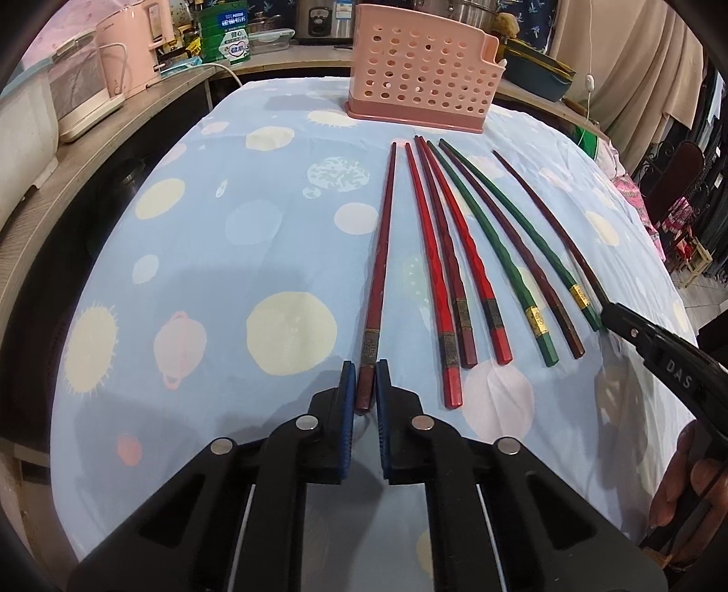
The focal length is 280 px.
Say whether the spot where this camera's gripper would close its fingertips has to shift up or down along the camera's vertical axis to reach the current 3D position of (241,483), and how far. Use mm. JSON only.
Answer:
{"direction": "down", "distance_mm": 16}

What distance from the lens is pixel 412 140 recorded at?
25.9 centimetres

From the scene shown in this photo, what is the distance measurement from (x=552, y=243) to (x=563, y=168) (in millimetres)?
210

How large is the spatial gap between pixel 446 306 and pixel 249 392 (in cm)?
11.3

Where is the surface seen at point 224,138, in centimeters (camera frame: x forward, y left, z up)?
(23.4, 14.8, 16.6)

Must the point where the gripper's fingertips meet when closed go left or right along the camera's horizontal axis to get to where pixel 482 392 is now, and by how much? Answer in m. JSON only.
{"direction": "right", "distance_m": 0.062}

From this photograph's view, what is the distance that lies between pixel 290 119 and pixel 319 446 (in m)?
0.315

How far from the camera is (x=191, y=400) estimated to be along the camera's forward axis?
0.113 metres

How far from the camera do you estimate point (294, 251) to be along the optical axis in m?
0.166

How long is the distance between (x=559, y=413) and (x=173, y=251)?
0.269 metres

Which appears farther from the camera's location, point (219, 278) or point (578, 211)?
point (578, 211)

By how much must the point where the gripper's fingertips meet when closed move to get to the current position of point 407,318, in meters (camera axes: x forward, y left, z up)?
(0.019, -0.023, 0.022)

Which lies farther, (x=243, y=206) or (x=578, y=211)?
(x=578, y=211)

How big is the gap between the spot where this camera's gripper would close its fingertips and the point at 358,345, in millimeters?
13

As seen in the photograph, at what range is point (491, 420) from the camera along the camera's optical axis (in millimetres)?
123

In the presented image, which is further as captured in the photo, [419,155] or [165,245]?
[419,155]

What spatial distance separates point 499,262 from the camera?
0.590ft

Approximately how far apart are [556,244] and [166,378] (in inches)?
11.62

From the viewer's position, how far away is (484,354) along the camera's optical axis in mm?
143

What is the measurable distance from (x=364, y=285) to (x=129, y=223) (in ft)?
0.682

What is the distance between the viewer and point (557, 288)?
6.80 inches

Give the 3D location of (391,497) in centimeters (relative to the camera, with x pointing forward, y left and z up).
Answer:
(10.1, -1.2, -9.0)

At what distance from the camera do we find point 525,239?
0.645 feet

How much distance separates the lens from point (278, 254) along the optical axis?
16.4 cm

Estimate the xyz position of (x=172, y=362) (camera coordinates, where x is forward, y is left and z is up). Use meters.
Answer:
(0.121, 0.102, -0.036)

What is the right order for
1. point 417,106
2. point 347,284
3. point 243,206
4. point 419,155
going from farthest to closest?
point 417,106 > point 419,155 > point 243,206 > point 347,284

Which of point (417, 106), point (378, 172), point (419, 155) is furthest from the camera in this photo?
point (417, 106)
